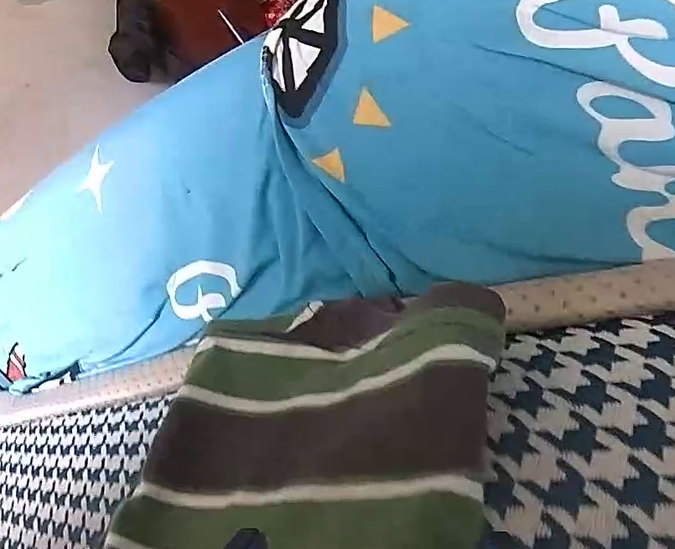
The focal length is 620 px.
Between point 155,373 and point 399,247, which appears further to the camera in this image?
point 155,373

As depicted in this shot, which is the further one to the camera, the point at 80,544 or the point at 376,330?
the point at 80,544

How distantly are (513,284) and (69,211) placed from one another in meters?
0.358

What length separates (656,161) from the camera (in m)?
0.245

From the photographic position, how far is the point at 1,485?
45.1 centimetres

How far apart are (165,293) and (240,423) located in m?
0.190

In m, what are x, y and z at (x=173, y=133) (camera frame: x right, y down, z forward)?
(-0.105, -0.094, 0.392)

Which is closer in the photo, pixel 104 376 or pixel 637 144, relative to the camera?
pixel 637 144

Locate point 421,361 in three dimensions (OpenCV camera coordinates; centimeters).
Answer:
(3.1, 3.2, 22.8)

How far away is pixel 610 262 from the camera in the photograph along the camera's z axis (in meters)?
0.270

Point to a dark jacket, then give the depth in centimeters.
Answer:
(137,17), 155.4 centimeters

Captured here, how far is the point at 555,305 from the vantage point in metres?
0.264

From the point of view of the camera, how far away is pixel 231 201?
14.77 inches

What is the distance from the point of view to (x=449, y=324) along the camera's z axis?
0.749ft

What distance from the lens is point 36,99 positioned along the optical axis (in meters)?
1.469

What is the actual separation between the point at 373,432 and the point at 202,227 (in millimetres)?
218

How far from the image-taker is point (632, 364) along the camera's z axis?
21.7 centimetres

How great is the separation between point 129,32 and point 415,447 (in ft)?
5.515
